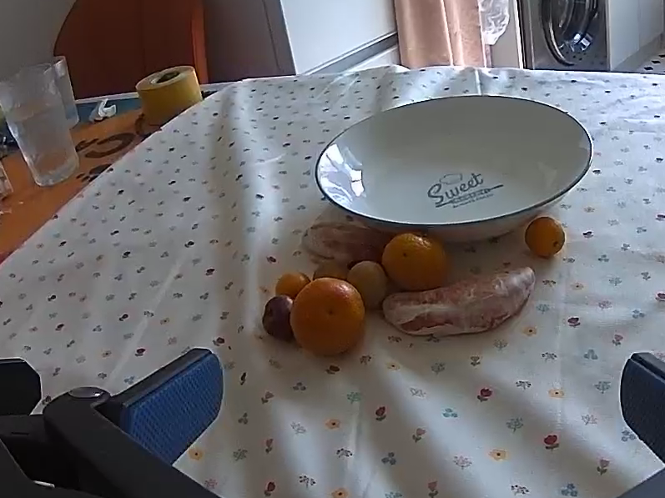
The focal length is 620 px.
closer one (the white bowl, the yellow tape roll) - The white bowl.
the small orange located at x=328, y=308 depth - 33.3 centimeters.
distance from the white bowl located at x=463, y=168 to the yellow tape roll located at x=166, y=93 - 41.6 centimeters.
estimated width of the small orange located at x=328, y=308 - 4.2 centimeters.
